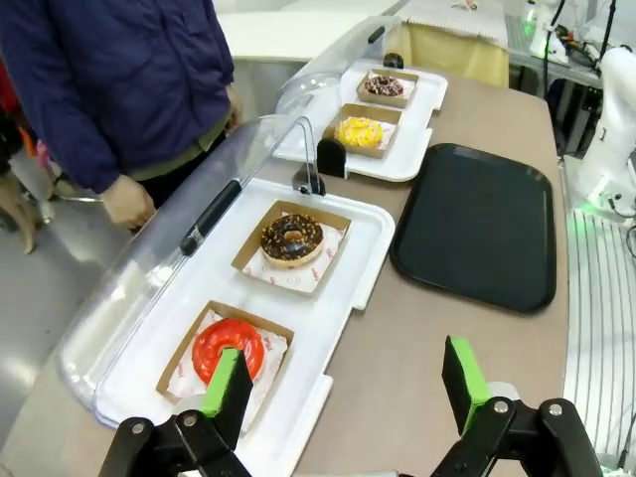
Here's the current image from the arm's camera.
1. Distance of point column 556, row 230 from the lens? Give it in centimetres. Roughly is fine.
53 cm
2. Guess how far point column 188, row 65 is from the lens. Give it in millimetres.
649 mm
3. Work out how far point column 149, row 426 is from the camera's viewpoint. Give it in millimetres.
89 mm
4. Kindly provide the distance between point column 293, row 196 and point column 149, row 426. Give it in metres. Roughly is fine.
0.53 m
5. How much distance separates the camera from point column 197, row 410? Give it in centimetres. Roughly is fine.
10 cm
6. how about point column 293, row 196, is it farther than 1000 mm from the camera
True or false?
false
